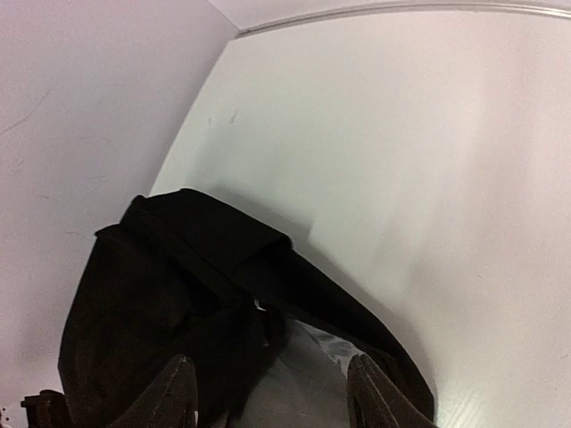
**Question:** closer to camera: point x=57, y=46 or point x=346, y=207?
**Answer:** point x=346, y=207

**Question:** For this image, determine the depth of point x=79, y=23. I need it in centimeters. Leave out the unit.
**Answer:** 37.9

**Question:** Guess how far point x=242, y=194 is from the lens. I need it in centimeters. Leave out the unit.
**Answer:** 38.3

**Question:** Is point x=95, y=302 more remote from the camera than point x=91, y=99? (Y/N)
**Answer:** N.

